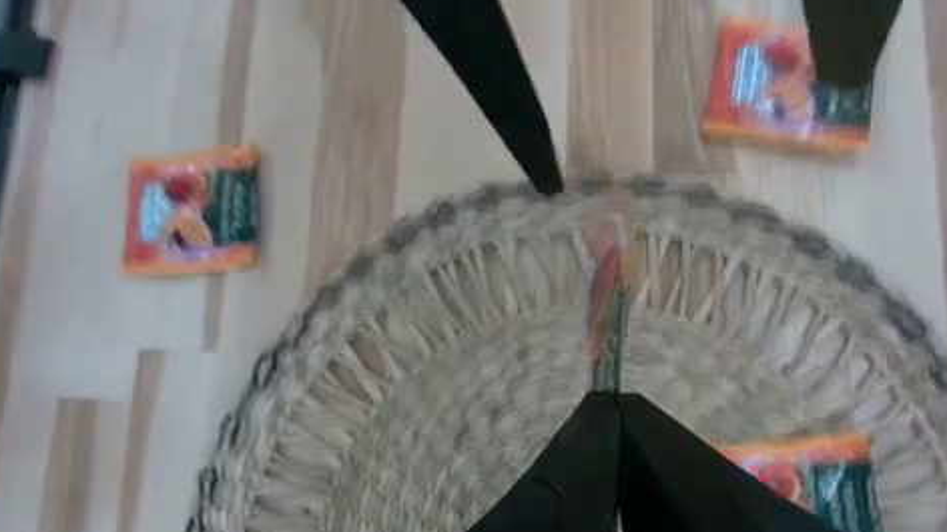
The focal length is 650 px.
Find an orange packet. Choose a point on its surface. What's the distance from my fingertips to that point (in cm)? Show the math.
Where the fingertips would meet: at (616, 413), depth ≈ 10.9 cm
Orange packet: at (195, 189), depth ≈ 35.3 cm
Ahead = object depth − fingertip depth = 35.3 − 10.9 = 24.4 cm
Right of the fingertips ≈ -20.5 cm
Down from the fingertips ≈ -8.0 cm
Distance = √(ahead² + right² + down²) = √(24.4² + (-20.5)² + (-8.0)²) = 32.9 cm
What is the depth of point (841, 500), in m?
0.281
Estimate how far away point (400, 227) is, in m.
0.334
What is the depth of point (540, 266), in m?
0.322
